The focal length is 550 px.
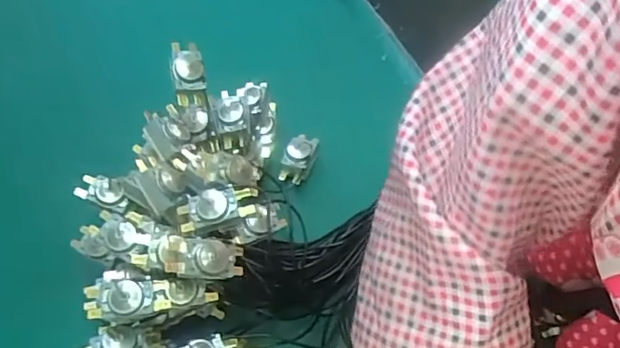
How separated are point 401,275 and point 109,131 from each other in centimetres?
61.9

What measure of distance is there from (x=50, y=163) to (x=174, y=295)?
19.94 inches

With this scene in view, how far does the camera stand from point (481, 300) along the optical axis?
32.5 centimetres

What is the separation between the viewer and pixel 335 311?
0.47 metres

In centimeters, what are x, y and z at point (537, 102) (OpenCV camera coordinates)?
(10.7, -3.4, 25.8)

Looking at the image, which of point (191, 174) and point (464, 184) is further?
point (191, 174)

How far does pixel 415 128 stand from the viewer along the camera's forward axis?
0.36 meters

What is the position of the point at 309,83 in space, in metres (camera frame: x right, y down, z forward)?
(-0.001, -0.128, 0.771)

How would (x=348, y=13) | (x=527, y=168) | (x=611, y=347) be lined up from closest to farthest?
(x=527, y=168) < (x=611, y=347) < (x=348, y=13)

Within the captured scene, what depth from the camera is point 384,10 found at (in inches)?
64.59

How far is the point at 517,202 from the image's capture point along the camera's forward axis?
30.3cm

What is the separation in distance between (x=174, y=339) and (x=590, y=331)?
0.32 meters

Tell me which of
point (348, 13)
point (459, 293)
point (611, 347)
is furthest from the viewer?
point (348, 13)

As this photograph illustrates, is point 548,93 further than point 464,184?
No

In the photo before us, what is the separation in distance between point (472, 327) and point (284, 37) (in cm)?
54.3

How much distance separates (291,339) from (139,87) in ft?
1.75

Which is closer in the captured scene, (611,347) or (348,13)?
(611,347)

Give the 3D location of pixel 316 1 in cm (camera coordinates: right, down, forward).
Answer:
(0.9, -22.8, 72.3)

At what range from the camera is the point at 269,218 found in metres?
0.46

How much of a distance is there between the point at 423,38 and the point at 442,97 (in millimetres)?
1347

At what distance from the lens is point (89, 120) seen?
0.83 m

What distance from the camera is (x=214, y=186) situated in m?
0.44

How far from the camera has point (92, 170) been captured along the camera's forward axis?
2.816 ft
